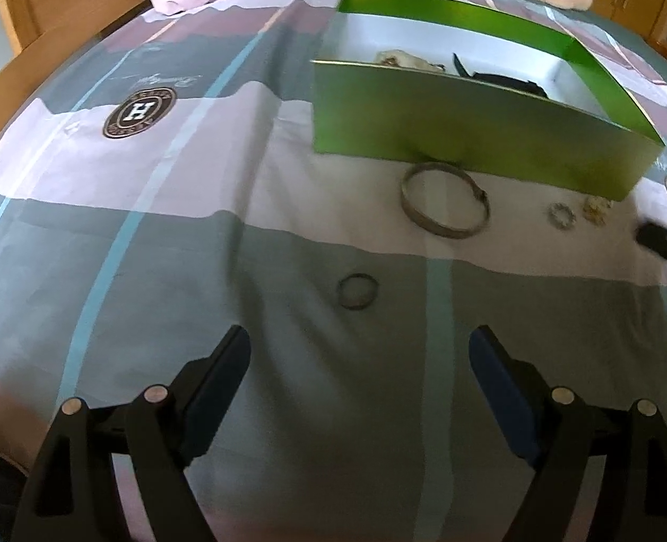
1. Point 535,250 vs point 386,438: is the first one nearer the camera?
no
2. From this vantage point, how far off is point 275,123? A rough figure will do.
approx. 229 mm
3. How much is the distance from point 122,258 to point 386,438? A rough figure will do.
approx. 182 mm
